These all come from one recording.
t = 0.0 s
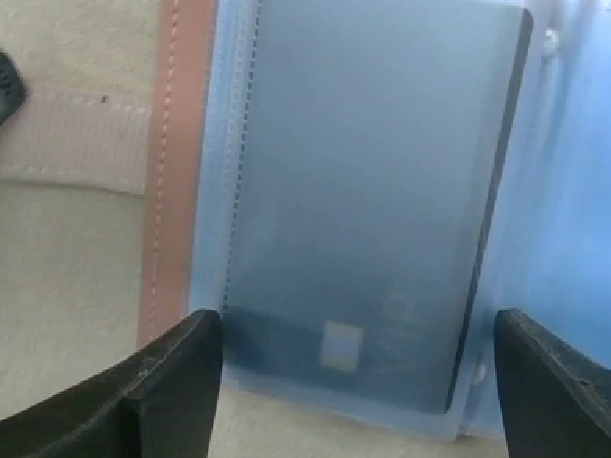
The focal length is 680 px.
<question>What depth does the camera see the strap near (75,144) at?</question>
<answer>16.5 cm</answer>
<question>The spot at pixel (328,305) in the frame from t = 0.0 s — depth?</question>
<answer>14.9 cm</answer>
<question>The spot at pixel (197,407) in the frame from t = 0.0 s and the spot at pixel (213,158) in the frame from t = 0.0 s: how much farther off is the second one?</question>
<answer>2.9 cm</answer>
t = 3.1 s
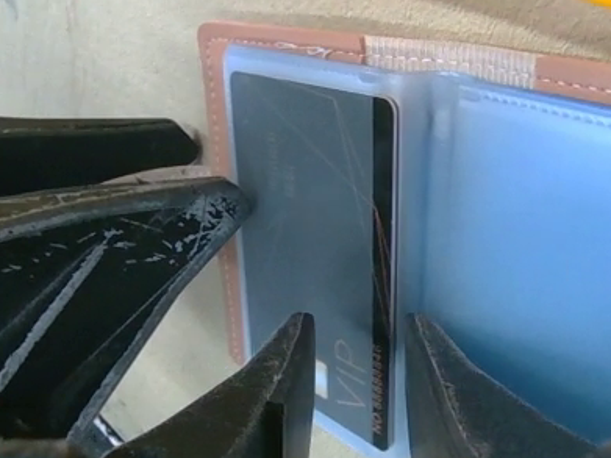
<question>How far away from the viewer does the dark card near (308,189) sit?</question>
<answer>16.1 cm</answer>
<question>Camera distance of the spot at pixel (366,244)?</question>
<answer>15.0 cm</answer>
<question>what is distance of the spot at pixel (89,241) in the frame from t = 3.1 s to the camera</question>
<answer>15.3 cm</answer>
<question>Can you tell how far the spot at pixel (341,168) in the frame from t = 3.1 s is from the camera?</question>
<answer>15.1 cm</answer>
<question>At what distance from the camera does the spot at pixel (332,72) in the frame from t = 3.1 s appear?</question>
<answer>14.6 cm</answer>
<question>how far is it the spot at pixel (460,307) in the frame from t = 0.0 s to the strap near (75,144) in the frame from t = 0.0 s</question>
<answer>9.6 cm</answer>
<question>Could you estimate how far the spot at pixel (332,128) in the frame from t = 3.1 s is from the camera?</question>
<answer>14.9 cm</answer>
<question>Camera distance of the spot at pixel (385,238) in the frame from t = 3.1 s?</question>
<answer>14.5 cm</answer>
